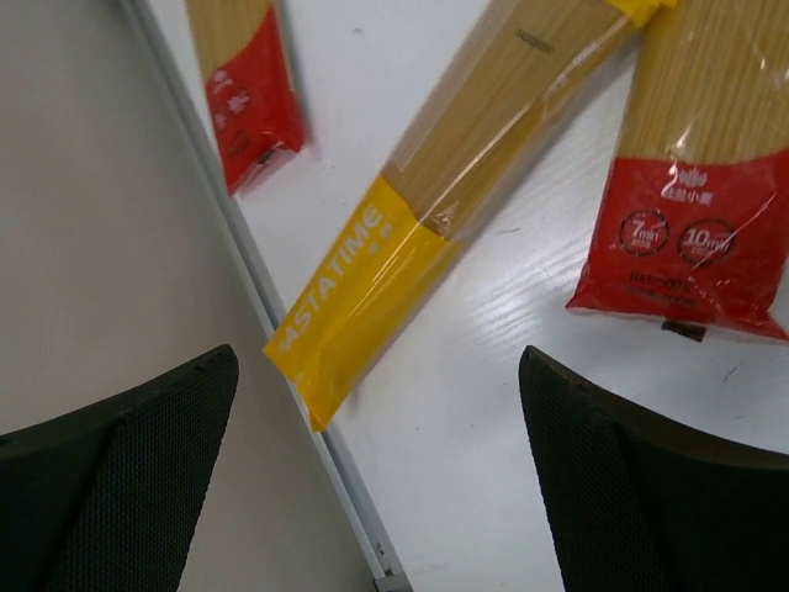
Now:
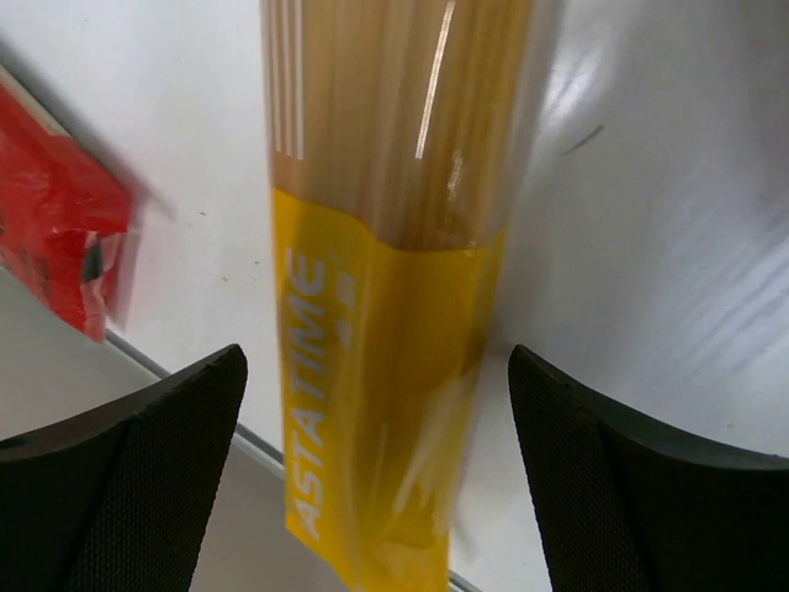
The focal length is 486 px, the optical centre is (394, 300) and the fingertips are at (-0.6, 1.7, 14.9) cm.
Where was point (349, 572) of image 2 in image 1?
[299, 364]
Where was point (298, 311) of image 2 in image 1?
[357, 231]
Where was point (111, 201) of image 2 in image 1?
[298, 135]
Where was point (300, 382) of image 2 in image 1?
[334, 264]
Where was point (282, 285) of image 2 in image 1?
[356, 217]
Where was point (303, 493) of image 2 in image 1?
[296, 324]
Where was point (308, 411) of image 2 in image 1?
[329, 279]
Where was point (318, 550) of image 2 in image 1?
[280, 360]
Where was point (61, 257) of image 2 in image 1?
[258, 145]
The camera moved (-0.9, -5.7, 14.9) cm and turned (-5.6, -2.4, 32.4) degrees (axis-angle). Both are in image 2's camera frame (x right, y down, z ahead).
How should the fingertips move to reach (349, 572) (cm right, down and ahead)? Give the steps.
In image 1: (299, 364)
Lens distortion: small
With the camera's turn undone = (299, 364) rotated by (5.6, 2.4, -32.4) degrees = (355, 353)
Parallax in y = 353 - 572 = -219 px
Pixels from centre = 353 - 300 = 53 px
Depth = (focal length * move down - pixels from centre * move ahead) / parallax = (486 * (-5.7) - 53 * 14.9) / (-219) = (-2770.2 - 789.7) / (-219) = -3559.9 / (-219) = 16.3 cm
Right of the camera = (x - centre x) * depth / focal length = (349 - 394) * 16.3 / 486 = -1.5 cm
Down from the camera = (y - centre y) * depth / focal length = (572 - 300) * 16.3 / 486 = 9.1 cm
Offset = (right, down, depth) - fingertips = (-1.5, 9.1, 16.3) - (-0.6, 1.7, 14.9) = (-0.9, 7.4, 1.4) cm
Between the fingers? no
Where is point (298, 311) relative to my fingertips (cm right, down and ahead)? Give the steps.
In image 1: (357, 231)
Lens distortion: small
With the camera's turn undone = (357, 231) rotated by (5.6, 2.4, -32.4) degrees = (331, 210)
Parallax in y = 210 - 311 = -101 px
Pixels from centre = 210 - 300 = -90 px
Depth = (focal length * move down - pixels from centre * move ahead) / parallax = (486 * (-5.7) - (-90) * 14.9) / (-101) = (-2770.2 - (-1341)) / (-101) = -1429.2 / (-101) = 14.2 cm
Right of the camera = (x - centre x) * depth / focal length = (298 - 394) * 14.2 / 486 = -2.8 cm
Down from the camera = (y - centre y) * depth / focal length = (311 - 300) * 14.2 / 486 = 0.3 cm
Offset = (right, down, depth) - fingertips = (-2.8, 0.3, 14.2) - (-0.6, 1.7, 14.9) = (-2.2, -1.4, -0.7) cm
Between the fingers? maybe
